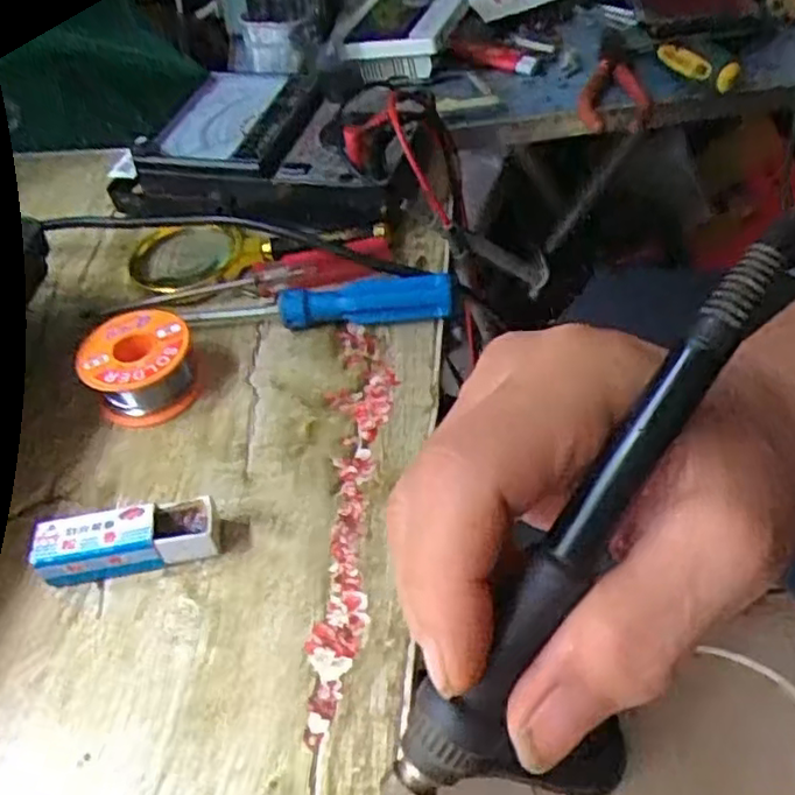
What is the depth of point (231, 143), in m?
0.471
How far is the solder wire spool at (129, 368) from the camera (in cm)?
38.1
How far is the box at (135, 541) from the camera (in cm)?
32.0
